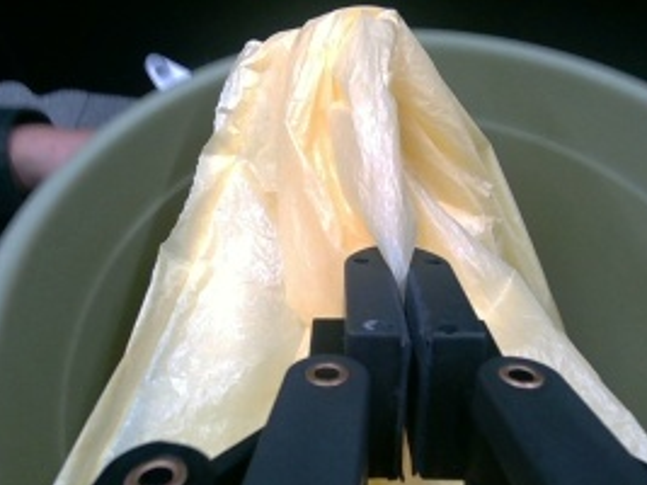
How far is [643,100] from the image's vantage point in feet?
0.567

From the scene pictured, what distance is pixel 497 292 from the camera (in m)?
0.142

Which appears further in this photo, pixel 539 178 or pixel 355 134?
pixel 539 178

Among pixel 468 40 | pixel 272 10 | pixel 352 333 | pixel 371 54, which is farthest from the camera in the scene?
pixel 272 10

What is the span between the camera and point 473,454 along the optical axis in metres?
0.072

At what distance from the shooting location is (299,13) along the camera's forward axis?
1107 mm

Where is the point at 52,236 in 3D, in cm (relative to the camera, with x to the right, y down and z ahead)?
(-7.1, -0.2, 13.9)

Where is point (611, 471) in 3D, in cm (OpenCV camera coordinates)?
(2.9, 2.3, 5.2)

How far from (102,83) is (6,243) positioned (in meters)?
1.262

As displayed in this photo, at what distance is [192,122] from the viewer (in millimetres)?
178

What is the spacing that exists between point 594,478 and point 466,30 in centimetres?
122.2

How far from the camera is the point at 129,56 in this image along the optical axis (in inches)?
47.17

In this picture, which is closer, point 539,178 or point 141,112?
point 141,112

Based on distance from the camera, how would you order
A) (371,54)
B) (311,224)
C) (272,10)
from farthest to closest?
(272,10)
(371,54)
(311,224)

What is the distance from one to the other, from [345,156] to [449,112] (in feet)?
0.156

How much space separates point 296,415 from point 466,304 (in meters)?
0.035

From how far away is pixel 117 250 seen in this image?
0.160 m

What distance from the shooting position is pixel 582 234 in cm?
20.6

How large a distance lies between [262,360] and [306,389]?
1.79 inches

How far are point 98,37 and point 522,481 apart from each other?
1307 mm

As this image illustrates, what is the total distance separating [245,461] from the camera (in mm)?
62

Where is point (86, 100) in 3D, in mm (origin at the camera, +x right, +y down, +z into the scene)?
(-639, -382, 1439)

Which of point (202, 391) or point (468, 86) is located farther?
point (468, 86)
